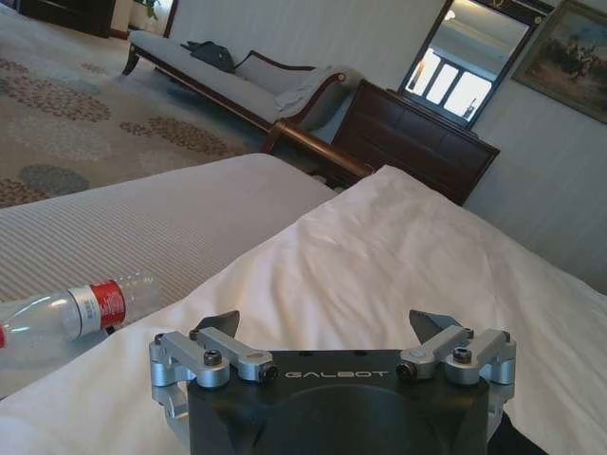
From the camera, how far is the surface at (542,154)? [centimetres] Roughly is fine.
303 centimetres
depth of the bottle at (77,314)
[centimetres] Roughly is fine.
46 centimetres
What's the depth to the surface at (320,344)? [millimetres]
430 millimetres
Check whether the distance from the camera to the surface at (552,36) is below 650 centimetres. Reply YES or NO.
YES
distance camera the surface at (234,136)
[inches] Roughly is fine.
121 inches
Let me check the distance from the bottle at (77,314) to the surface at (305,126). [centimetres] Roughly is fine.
272 centimetres
